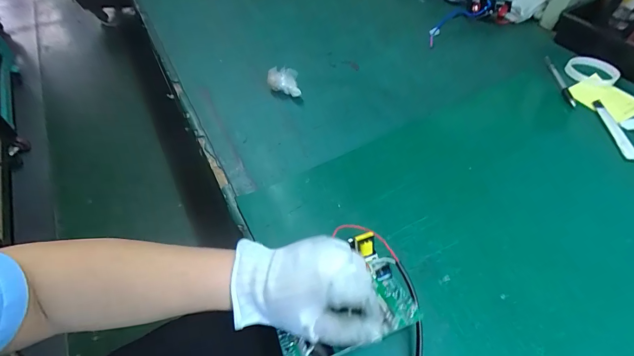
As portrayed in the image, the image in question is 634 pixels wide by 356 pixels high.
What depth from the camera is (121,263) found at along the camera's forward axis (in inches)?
12.28

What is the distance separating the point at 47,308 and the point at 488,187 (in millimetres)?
533

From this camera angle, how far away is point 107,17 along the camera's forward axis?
220.8 centimetres

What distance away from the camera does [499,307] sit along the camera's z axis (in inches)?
15.18

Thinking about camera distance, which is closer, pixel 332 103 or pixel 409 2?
pixel 332 103

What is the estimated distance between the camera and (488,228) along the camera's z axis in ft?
1.475

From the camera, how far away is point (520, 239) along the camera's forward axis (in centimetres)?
43.9

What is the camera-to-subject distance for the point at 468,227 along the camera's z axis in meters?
0.451

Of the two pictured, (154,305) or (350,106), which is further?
(350,106)

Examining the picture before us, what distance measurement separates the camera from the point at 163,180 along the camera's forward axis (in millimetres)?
1815

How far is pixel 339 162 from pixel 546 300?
31.0 cm

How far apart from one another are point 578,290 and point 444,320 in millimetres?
171

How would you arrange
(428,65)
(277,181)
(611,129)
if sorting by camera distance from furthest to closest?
(428,65) → (611,129) → (277,181)

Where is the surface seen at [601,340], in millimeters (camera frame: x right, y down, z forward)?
(305, 174, 363)

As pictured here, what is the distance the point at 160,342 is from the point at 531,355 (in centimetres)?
44.5

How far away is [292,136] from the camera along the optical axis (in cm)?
55.0

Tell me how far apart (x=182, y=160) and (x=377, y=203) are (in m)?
1.504

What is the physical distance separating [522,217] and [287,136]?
0.361 m

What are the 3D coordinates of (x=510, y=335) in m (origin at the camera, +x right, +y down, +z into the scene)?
(0.210, 0.171, 0.367)

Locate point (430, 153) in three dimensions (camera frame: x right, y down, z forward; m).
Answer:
(0.174, -0.037, 0.518)

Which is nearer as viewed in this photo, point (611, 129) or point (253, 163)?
point (253, 163)

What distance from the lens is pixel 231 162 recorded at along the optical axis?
1.685ft

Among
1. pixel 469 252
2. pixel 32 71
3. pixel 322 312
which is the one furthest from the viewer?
pixel 32 71
